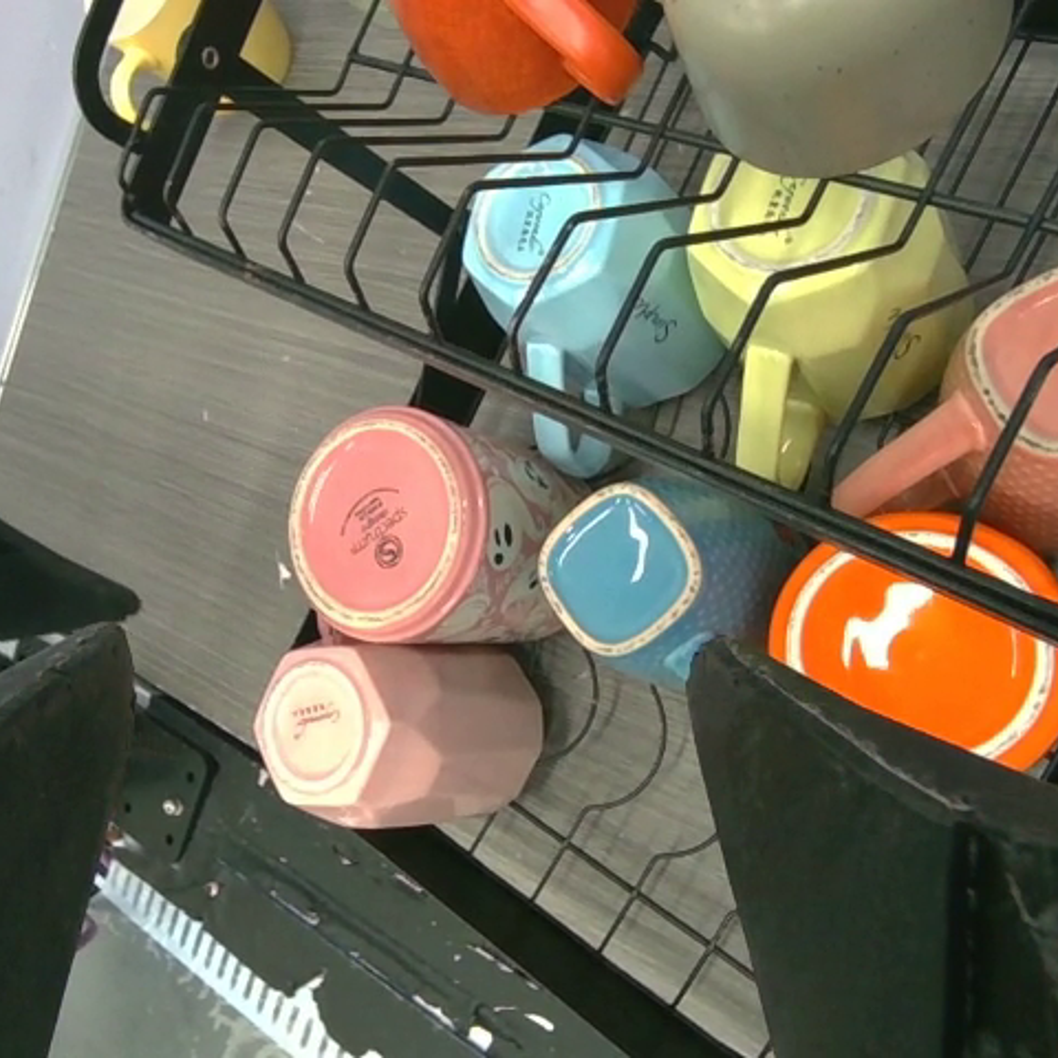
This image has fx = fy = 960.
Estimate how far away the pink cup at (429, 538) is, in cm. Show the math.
Physical size ~ 7.6 cm
Edges: (410, 641), (452, 426)
Size in the image = sqrt((452 - 410)**2 + (641 - 426)**2) = 219 px
Depth = focal length * physical size / size in the image = 960 * 7.6 / 219 = 33.3 cm
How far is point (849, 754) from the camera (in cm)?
9.6
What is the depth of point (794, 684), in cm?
11.8
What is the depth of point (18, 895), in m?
0.109
